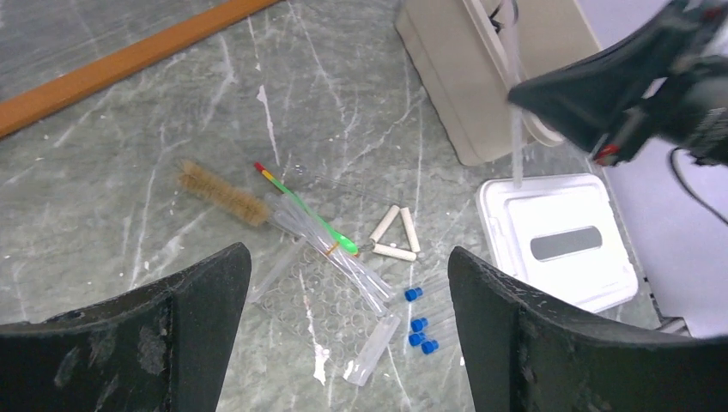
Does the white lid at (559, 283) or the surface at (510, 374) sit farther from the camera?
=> white lid at (559, 283)
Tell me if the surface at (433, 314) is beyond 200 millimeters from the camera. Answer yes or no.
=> yes
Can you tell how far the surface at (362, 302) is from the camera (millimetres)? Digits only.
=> 402
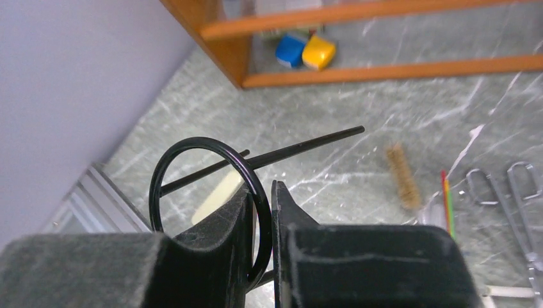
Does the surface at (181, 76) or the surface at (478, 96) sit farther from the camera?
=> surface at (181, 76)
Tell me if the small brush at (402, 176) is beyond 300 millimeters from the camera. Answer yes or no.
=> yes
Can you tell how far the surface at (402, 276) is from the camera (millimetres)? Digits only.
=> 31
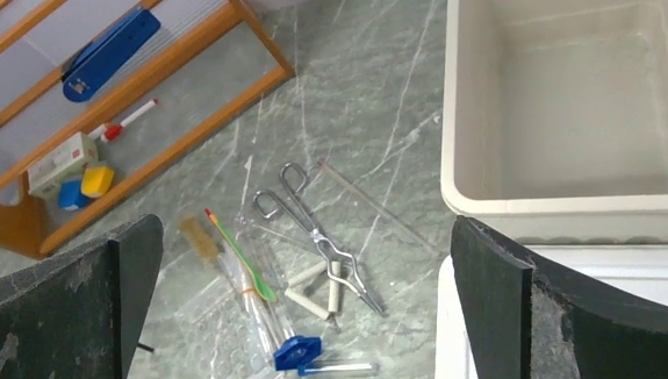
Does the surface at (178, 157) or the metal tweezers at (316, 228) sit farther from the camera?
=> surface at (178, 157)
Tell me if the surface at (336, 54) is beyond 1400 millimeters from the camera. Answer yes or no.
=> no
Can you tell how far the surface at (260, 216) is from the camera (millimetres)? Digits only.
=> 653
